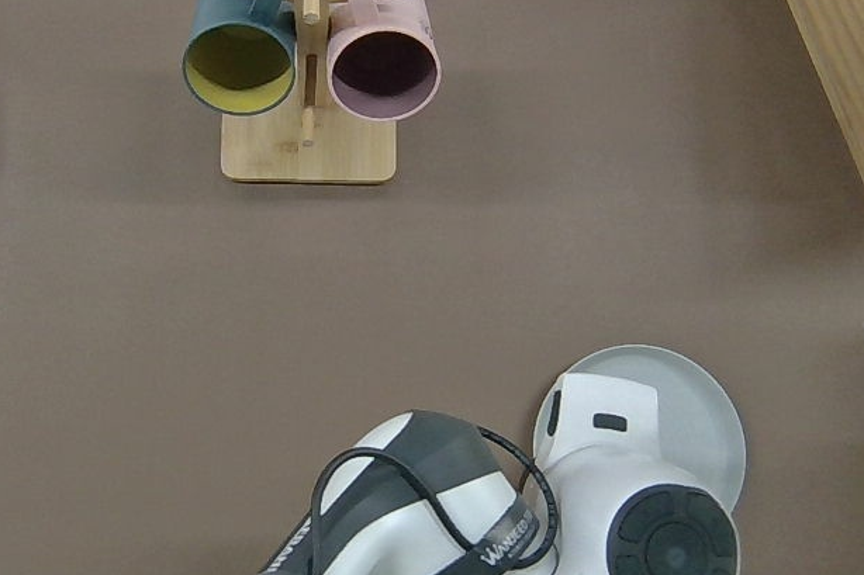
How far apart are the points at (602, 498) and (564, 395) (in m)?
0.145
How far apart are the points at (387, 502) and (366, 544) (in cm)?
2.4
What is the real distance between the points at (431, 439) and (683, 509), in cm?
13.0
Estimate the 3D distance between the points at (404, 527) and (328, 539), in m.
0.043
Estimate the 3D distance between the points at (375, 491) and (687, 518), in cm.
15.4
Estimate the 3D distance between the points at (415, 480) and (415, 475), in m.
0.002
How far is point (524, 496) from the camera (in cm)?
63.6
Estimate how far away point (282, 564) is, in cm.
48.2
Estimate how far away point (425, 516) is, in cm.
50.3
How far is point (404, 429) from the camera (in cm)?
52.9
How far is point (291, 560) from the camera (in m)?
0.477
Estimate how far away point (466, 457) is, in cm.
52.2
